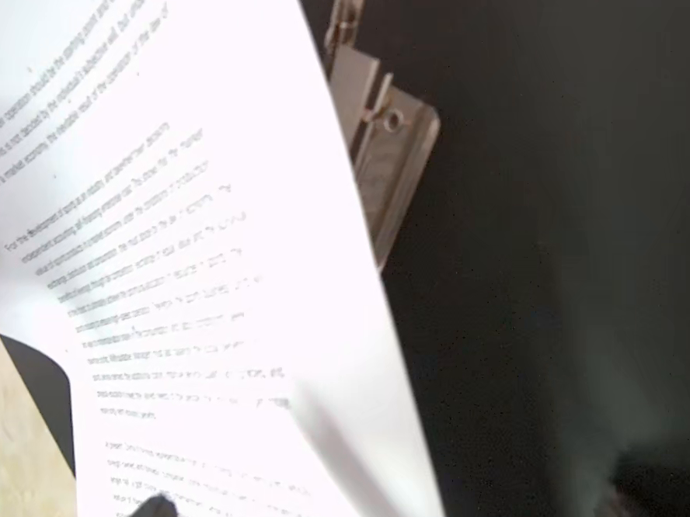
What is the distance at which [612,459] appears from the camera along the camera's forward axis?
0.308 feet

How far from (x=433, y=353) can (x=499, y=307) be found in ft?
0.063

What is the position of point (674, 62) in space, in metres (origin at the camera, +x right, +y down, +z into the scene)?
(0.055, -0.031, 0.081)

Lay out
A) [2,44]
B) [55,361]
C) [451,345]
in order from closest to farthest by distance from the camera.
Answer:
[451,345] < [2,44] < [55,361]

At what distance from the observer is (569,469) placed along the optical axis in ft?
0.326

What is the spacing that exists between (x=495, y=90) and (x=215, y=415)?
0.118 m

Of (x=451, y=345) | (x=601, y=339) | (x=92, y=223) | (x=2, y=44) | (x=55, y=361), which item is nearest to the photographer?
(x=601, y=339)

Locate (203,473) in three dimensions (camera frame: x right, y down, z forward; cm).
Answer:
(-4.3, 6.3, 17.2)

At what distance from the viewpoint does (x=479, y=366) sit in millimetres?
110

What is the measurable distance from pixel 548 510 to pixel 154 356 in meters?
0.129

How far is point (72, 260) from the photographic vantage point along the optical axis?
0.645 ft

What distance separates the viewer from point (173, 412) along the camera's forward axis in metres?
0.178

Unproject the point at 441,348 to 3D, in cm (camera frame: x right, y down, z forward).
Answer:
(2.2, 1.8, 11.5)

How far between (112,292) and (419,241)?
0.401ft

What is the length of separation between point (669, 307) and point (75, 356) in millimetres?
216

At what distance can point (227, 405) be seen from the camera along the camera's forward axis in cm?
15.7

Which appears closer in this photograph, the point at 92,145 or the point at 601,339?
the point at 601,339

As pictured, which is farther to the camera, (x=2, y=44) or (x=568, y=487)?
(x=2, y=44)

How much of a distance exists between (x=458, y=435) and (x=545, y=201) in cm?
5.1

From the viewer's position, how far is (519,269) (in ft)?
0.336

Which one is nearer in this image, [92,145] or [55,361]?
[92,145]

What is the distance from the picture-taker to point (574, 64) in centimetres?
9.2

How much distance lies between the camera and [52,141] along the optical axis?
0.172 m
